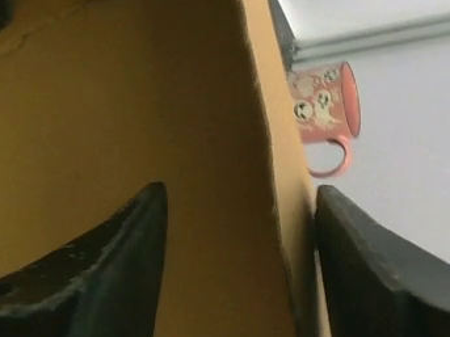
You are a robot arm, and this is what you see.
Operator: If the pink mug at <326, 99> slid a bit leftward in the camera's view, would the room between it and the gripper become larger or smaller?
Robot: Smaller.
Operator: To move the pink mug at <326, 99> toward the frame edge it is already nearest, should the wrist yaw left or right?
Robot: Left.
